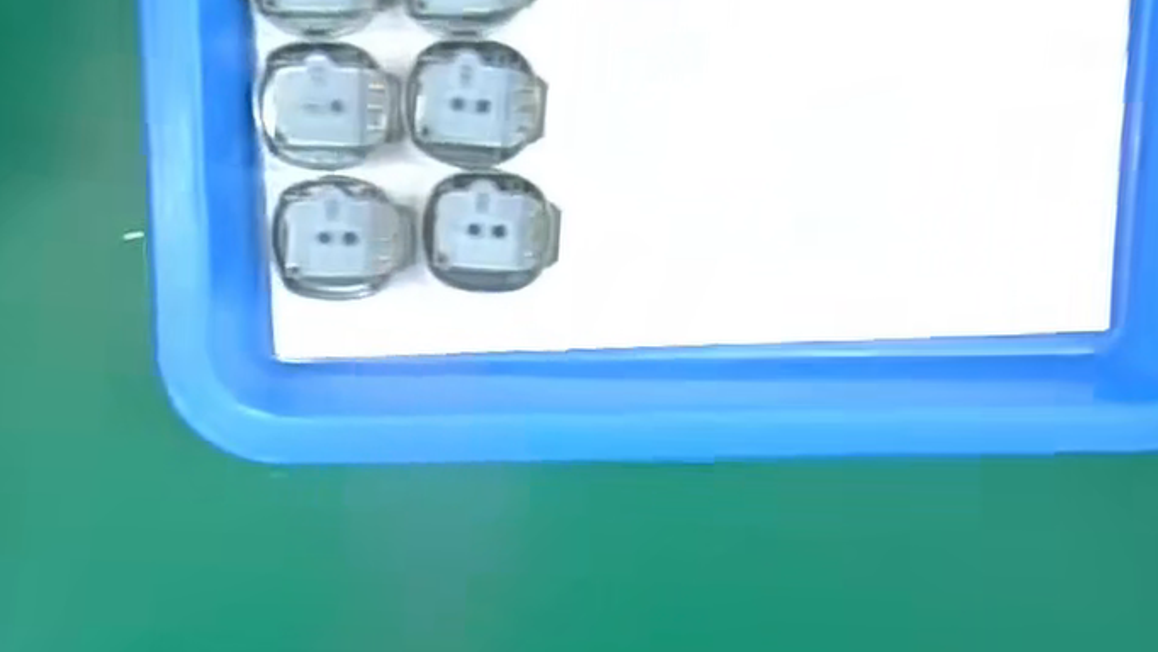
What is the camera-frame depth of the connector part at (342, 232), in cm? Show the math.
Edge pixels: (271, 239), (413, 239)
Actual size across the line of sight ≈ 2.9 cm
Size in pixels = 413 - 271 = 142 px
Focal length ≈ 1150 px
Distance = focal length * actual size / size in pixels = 1150 * 2.9 / 142 = 23.5 cm
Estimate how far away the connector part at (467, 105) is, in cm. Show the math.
Edge pixels: (406, 105), (545, 105)
Actual size across the line of sight ≈ 2.8 cm
Size in pixels = 545 - 406 = 139 px
Distance = focal length * actual size / size in pixels = 1150 * 2.8 / 139 = 23.2 cm
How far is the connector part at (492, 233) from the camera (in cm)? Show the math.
Edge pixels: (423, 233), (560, 233)
Actual size across the line of sight ≈ 2.8 cm
Size in pixels = 560 - 423 = 137 px
Distance = focal length * actual size / size in pixels = 1150 * 2.8 / 137 = 23.5 cm
